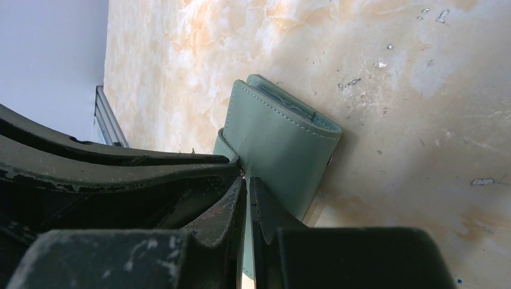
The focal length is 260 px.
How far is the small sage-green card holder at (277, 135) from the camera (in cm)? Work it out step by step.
Real size ~ 5.0 cm
Opposite edges: (252, 176), (299, 100)
Size in pixels = sqrt((299 - 252)**2 + (176 - 100)**2) = 89 px
Distance from the camera = focal length * real size / size in pixels = 260 * 5.0 / 89 = 14.6 cm
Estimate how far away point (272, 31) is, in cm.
15.6
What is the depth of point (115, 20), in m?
0.44
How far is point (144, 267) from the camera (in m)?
0.03
